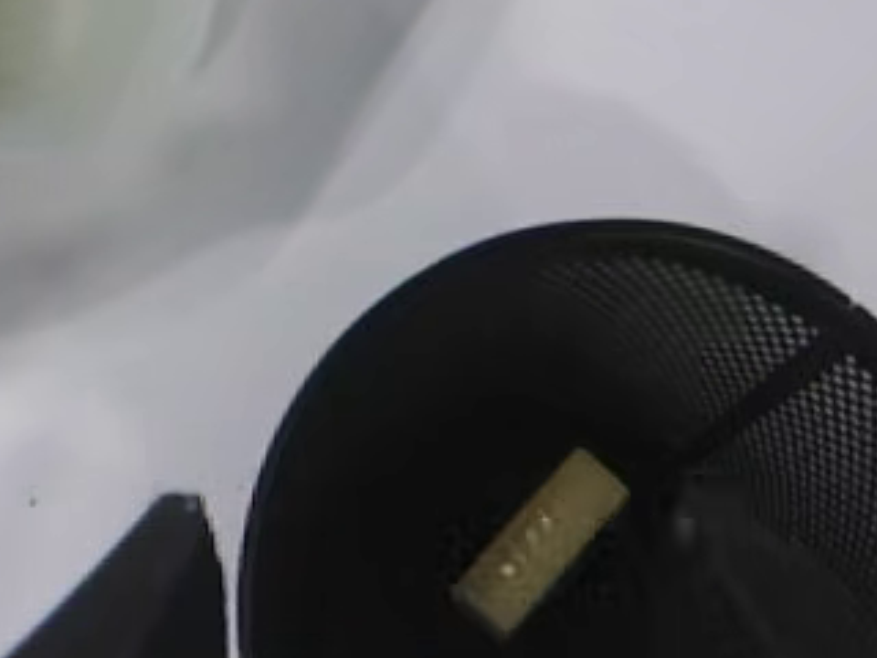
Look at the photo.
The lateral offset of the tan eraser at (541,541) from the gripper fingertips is 1.9 cm right.
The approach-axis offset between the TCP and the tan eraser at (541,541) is 8.2 cm.
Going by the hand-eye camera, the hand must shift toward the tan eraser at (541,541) down.
